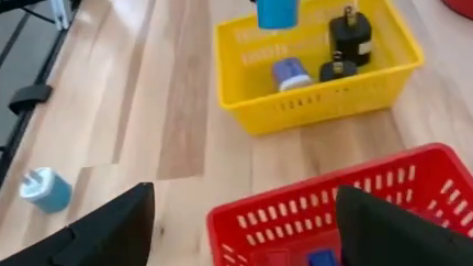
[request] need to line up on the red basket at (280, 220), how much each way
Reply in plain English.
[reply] The alignment correction needed for the red basket in the gripper frame is 3.4 cm right and 7.9 cm down.
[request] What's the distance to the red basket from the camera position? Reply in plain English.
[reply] In camera coordinates, the red basket has a depth of 23.8 cm.
